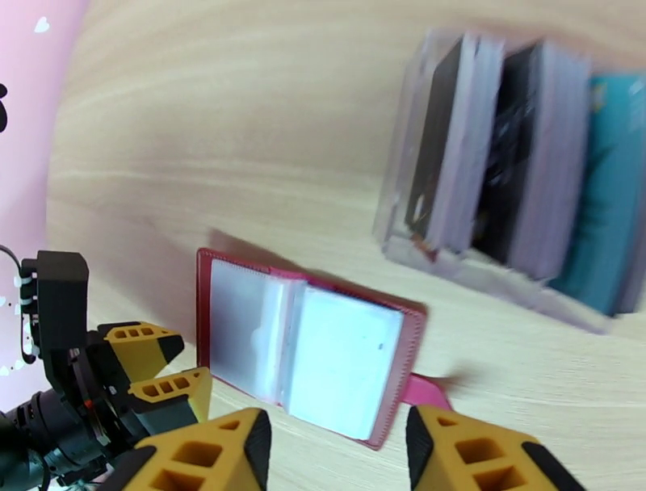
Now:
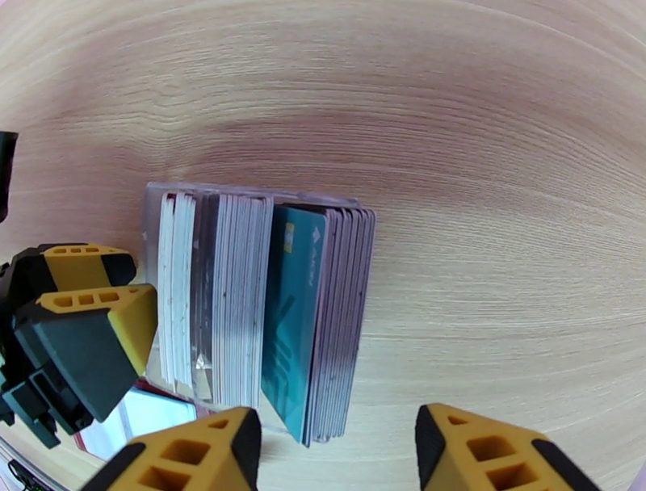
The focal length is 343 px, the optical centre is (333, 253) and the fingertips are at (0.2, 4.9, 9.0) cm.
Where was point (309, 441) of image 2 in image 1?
[614, 311]
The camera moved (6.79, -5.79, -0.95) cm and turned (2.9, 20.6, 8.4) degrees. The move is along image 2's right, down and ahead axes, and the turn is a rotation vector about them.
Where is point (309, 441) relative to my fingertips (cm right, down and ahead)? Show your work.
Same point in image 1: (614, 311)
Lens distortion: too large to triangulate
Depth by eye: about 11.3 cm
Right of the camera: about -0.9 cm
Down from the camera: about 7.0 cm
Offset = (right, down, depth) - fingertips = (-0.9, 7.0, 11.3) - (0.2, 4.9, 9.0) = (-1.1, 2.1, 2.3) cm
Between the fingers? no
